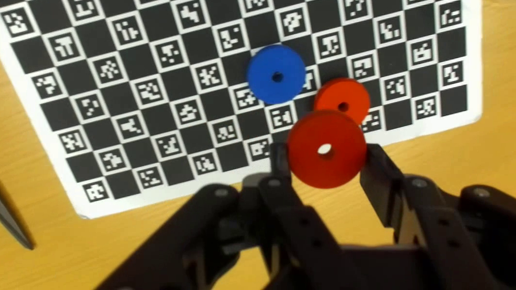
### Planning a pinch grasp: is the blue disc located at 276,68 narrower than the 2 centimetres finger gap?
no

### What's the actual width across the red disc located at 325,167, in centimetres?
Something like 3.5 centimetres.

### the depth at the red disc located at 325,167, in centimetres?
The camera is 16.1 centimetres from the red disc located at 325,167.

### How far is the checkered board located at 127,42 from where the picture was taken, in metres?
About 0.220 metres.

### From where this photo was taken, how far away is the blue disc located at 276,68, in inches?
Roughly 8.8 inches from the viewpoint.

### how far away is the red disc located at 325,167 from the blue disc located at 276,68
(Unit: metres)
Looks like 0.084 metres.

